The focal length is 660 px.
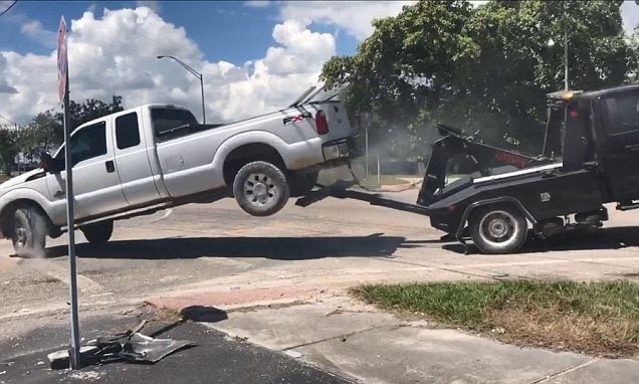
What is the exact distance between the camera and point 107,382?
15.6ft

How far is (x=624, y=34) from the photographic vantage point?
33906mm

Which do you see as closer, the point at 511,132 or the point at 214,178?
the point at 214,178

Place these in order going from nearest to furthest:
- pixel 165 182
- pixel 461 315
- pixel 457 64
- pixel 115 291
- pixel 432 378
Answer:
pixel 432 378 → pixel 461 315 → pixel 115 291 → pixel 165 182 → pixel 457 64

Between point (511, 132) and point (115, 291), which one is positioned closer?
point (115, 291)

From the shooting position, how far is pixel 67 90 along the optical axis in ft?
15.8

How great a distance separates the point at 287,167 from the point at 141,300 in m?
2.94

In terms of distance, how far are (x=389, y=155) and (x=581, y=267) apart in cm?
2835

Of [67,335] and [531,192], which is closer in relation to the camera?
[67,335]

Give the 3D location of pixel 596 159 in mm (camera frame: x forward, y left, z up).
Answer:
(9609, -4054, 478)

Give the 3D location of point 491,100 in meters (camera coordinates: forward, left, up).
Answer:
(33.34, -8.76, 4.67)

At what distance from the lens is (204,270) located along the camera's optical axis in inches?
379

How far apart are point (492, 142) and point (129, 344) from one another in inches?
1170

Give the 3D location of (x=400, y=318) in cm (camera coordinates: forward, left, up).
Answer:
(619, -76, -119)

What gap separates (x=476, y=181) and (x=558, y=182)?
3.90 ft

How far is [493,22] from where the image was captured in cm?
3203

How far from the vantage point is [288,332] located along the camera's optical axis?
5.85m

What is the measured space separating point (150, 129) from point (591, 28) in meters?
28.5

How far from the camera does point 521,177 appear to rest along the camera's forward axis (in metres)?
9.94

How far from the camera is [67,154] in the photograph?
16.5 feet

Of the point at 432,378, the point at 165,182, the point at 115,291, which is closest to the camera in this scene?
the point at 432,378

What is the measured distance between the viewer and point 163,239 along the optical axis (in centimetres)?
1351

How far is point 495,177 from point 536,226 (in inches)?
37.3
